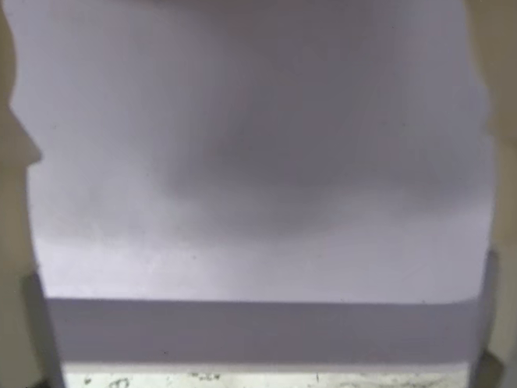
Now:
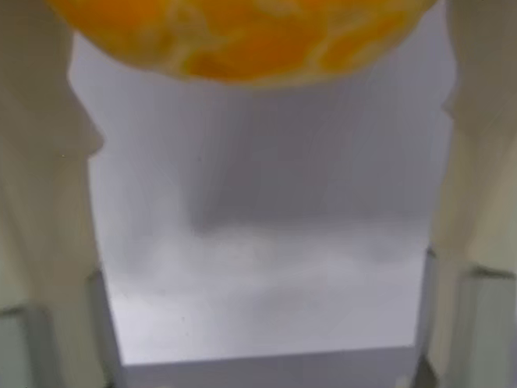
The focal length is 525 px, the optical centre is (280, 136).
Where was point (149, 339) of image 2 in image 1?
[158, 276]
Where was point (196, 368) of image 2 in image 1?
[202, 308]
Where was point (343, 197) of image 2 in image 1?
[350, 150]
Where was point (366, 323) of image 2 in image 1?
[364, 277]
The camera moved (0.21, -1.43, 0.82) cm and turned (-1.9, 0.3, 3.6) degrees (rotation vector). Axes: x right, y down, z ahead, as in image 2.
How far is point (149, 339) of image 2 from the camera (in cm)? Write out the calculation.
Match in image 1: (158, 276)
Lens distortion: small, but non-square pixels can throw off triangulation
Estimated depth: about 11.9 cm
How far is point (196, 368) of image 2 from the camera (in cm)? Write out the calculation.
Match in image 1: (202, 308)
Lens distortion: small, but non-square pixels can throw off triangulation
Estimated depth: about 12.2 cm
